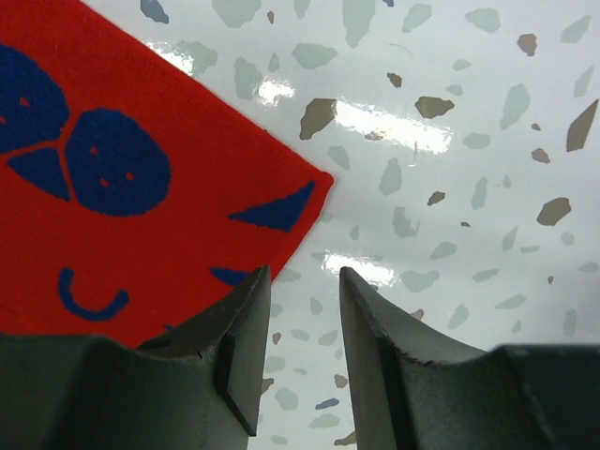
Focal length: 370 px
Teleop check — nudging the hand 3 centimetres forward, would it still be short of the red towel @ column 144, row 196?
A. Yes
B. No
A

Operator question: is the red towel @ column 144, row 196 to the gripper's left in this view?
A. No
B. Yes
B

